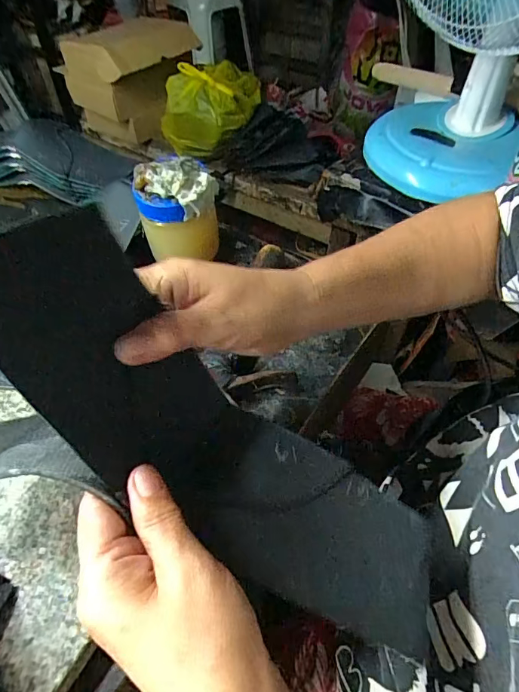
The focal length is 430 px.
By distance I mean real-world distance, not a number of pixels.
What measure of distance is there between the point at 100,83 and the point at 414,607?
4.277ft

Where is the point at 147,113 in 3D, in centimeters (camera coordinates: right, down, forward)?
(-30.7, -63.8, 117.7)

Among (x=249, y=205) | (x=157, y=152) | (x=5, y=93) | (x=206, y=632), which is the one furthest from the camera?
(x=5, y=93)

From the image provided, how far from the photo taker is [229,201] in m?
1.162

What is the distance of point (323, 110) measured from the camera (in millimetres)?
1995

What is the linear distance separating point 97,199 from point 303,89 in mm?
1943

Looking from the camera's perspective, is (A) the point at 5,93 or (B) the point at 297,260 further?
(A) the point at 5,93

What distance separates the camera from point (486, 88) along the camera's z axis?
661 mm

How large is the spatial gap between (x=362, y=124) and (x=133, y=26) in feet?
3.429

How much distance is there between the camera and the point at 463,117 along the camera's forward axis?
71.0 cm

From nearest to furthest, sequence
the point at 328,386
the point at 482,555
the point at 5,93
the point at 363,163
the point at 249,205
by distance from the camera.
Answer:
1. the point at 482,555
2. the point at 328,386
3. the point at 363,163
4. the point at 249,205
5. the point at 5,93

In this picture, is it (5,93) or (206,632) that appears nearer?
(206,632)

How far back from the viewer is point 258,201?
3.638ft

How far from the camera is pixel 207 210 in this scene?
418mm

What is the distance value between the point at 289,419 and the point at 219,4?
8.231 feet

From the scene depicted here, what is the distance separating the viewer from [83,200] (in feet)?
1.859

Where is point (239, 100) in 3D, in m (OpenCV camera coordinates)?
(-0.052, -0.638, 1.117)

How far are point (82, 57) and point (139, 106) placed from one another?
163 mm

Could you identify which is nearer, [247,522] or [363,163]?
[247,522]

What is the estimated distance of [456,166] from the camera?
2.155ft

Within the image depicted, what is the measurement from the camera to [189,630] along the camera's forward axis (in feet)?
0.548

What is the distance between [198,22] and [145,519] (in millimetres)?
2808

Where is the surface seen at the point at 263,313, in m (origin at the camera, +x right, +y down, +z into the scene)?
(0.002, -0.018, 0.235)
